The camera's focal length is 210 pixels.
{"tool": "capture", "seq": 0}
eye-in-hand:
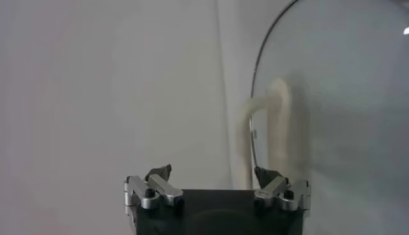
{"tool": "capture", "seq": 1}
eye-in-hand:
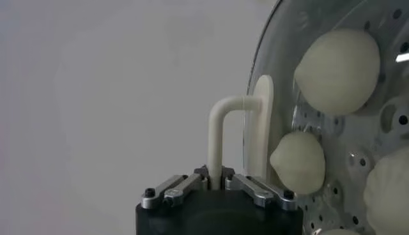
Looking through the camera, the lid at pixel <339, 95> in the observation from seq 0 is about 17.2 centimetres away.
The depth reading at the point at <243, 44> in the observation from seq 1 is 50.4 centimetres.
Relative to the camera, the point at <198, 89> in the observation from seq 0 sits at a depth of 53.6 centimetres.
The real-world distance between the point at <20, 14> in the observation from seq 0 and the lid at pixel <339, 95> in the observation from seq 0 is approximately 65.8 centimetres.
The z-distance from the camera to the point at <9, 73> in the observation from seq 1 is 50.2 centimetres.
